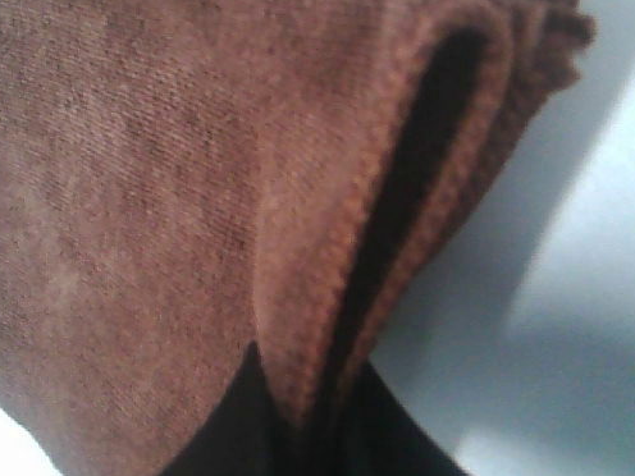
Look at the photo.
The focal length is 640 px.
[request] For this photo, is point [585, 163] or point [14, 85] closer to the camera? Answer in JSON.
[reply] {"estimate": "point [585, 163]"}
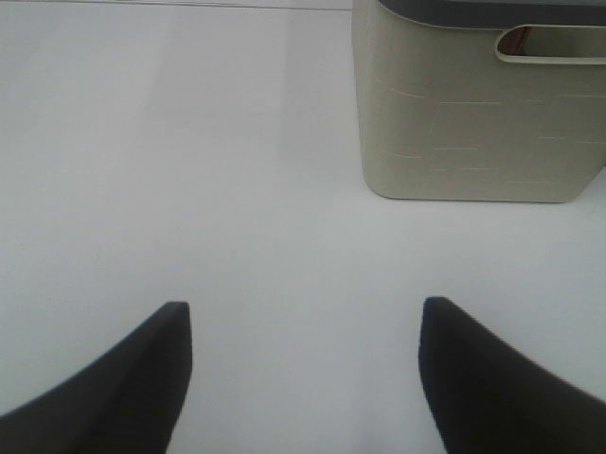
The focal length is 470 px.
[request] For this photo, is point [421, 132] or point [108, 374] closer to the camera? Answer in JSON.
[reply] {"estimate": "point [108, 374]"}
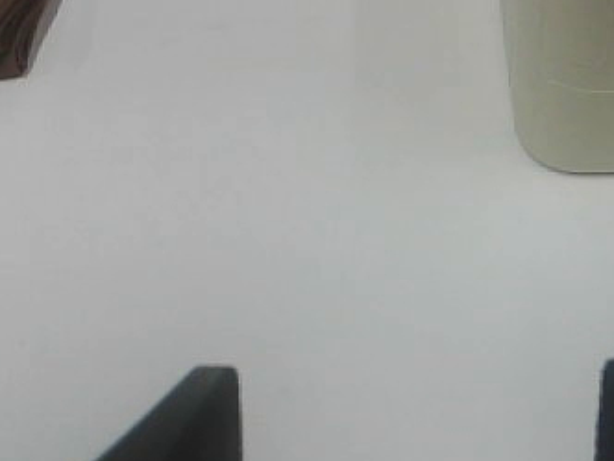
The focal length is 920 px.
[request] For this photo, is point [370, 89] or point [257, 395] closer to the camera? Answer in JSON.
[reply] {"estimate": "point [257, 395]"}
